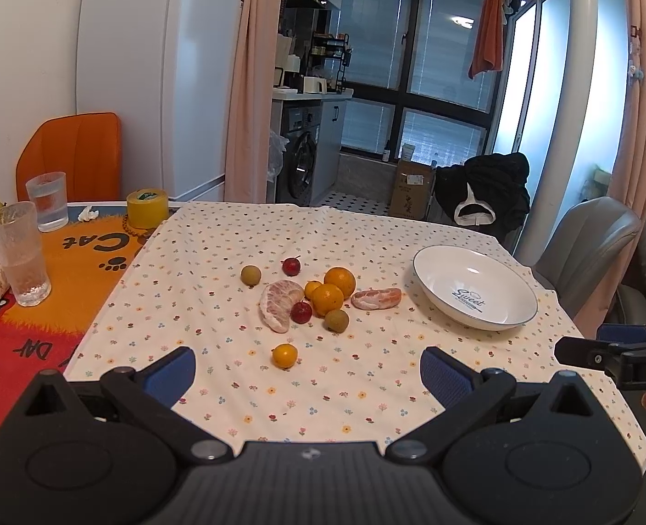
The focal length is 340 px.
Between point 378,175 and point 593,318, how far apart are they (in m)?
2.169

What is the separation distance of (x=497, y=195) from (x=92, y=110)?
162.1 cm

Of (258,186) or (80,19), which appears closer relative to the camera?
(80,19)

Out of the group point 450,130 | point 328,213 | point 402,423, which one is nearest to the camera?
point 402,423

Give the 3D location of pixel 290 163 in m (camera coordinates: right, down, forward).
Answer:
(-0.184, -0.570, 1.912)

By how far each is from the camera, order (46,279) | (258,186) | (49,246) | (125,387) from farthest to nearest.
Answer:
(258,186), (49,246), (46,279), (125,387)

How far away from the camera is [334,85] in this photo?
8.433 feet

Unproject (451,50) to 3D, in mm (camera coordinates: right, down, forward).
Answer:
(1098, -1786, 2330)

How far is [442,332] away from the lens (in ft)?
1.355

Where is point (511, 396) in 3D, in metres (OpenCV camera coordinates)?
(0.053, 0.037, 0.079)

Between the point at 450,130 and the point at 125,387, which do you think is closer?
the point at 125,387

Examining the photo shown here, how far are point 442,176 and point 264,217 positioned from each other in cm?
98.7

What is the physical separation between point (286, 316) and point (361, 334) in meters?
0.091

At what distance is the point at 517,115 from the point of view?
1.786 m

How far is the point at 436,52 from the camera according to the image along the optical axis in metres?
2.385

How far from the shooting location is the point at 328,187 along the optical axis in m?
2.880

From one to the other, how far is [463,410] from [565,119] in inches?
60.86

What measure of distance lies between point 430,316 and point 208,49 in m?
1.090

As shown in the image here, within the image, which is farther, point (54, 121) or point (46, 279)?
point (54, 121)

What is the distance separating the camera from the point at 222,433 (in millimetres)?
256

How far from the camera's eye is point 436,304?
0.434 m

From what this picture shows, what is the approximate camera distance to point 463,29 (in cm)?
220.6

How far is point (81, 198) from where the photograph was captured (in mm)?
933
